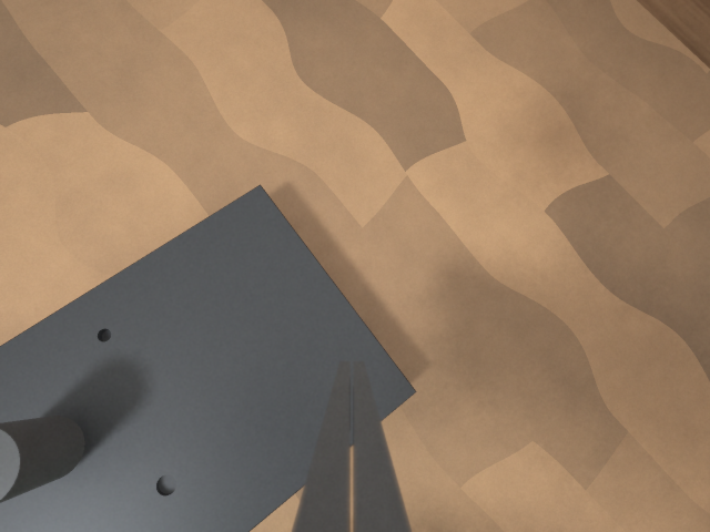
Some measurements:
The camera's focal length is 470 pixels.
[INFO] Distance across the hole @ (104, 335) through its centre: 0.5 cm
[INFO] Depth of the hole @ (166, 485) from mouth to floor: 0.3 cm
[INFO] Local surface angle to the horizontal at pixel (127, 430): 0 deg
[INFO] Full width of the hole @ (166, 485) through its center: 0.7 cm
